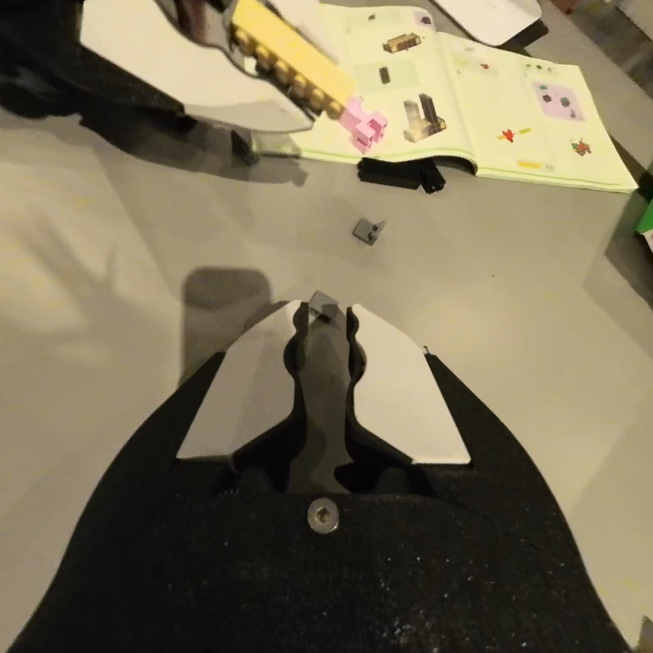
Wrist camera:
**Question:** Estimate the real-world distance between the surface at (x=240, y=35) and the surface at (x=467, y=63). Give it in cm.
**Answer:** 29.9 cm

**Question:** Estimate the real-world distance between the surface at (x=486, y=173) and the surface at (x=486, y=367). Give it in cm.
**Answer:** 17.3 cm

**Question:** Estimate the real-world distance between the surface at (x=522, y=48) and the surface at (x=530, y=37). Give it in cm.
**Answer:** 3.1 cm

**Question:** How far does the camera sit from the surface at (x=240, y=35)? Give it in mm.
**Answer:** 101 mm

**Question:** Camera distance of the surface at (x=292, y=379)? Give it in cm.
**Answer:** 8.3 cm

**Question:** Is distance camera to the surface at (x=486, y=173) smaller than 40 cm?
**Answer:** yes

